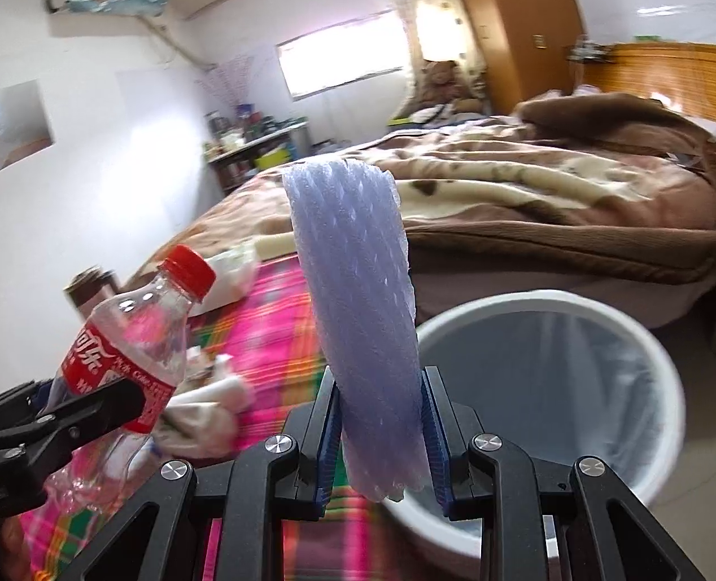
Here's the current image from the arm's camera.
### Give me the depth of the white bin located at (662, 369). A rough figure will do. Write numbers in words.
Eighteen centimetres.

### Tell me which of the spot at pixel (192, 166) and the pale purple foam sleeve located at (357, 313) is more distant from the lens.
The spot at pixel (192, 166).

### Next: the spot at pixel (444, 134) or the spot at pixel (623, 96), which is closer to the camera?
The spot at pixel (623, 96).

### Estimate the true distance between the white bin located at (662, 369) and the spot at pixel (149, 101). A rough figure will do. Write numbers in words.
Two hundred fifty-six centimetres.

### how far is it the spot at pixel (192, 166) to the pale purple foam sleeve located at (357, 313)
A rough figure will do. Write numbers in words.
Two hundred fifty-four centimetres.

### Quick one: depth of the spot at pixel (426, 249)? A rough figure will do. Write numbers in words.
Fifty-three centimetres.

